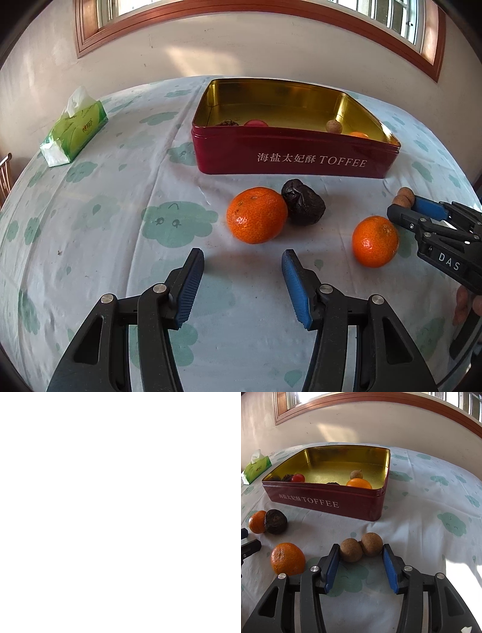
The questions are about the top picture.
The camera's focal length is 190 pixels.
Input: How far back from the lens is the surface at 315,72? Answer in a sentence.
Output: It's 47.5 centimetres away.
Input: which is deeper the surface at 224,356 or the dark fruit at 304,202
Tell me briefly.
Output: the dark fruit at 304,202
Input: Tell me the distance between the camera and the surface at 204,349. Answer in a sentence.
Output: The surface at 204,349 sits about 8.8 centimetres away.
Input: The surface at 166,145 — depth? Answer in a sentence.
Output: The depth is 21.1 centimetres.
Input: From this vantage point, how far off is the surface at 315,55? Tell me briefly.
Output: Roughly 42.7 centimetres.
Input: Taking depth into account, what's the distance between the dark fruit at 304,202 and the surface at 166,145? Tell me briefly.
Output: About 17.8 centimetres.
